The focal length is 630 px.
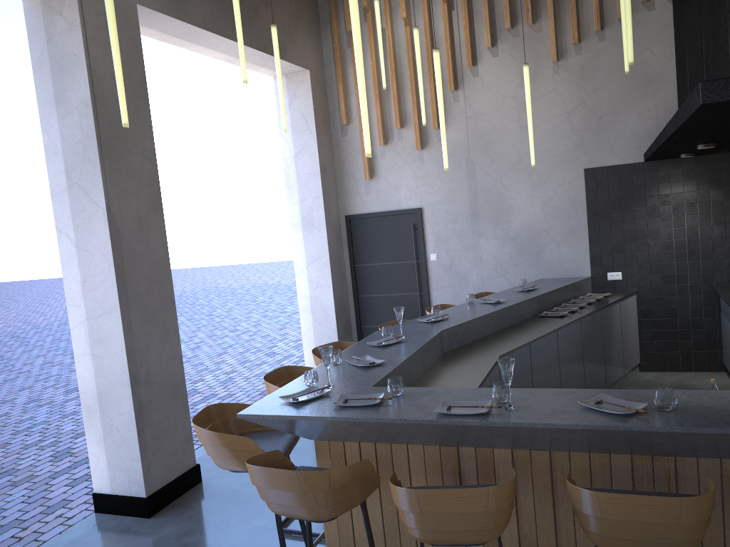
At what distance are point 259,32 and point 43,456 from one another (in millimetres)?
4839

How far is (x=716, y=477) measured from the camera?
2.62 meters

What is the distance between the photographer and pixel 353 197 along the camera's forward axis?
804cm

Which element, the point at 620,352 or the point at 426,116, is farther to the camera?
the point at 426,116

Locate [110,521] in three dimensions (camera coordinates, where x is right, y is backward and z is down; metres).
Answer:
(-1.86, -4.63, 1.82)

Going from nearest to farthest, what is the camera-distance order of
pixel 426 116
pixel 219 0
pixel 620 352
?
pixel 219 0 → pixel 620 352 → pixel 426 116

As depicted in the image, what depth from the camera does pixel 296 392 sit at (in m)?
3.52

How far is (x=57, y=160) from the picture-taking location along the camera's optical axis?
4.54 metres

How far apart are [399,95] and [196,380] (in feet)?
15.8

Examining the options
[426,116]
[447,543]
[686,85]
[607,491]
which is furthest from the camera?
[426,116]

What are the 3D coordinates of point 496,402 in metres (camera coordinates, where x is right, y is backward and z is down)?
(0.62, -2.98, 0.61)

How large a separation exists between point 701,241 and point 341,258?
4.10 meters

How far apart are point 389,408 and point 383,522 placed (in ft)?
2.09

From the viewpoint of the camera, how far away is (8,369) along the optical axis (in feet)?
36.9

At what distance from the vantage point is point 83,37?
14.2ft

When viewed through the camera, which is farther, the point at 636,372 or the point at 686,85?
the point at 636,372

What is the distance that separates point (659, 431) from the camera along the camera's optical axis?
2.49m

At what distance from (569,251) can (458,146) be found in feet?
5.80

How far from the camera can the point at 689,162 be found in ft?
21.6

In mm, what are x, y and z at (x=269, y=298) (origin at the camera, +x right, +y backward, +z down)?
(-2742, -18077, 703)

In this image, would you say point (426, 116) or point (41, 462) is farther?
point (426, 116)

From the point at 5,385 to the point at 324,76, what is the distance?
6931mm

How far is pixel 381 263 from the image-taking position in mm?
7996
